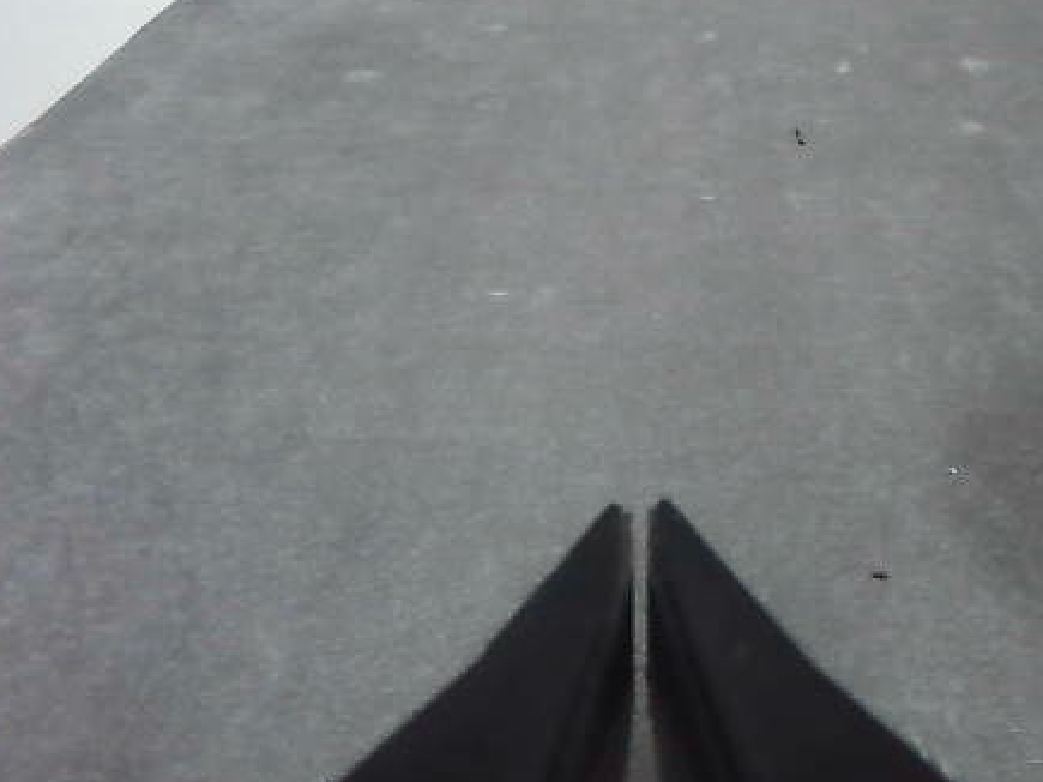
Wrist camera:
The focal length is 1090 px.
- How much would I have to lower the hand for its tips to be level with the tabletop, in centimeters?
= 11.8
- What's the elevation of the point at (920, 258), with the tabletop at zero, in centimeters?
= 0.0
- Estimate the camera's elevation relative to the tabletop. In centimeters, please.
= 21.1
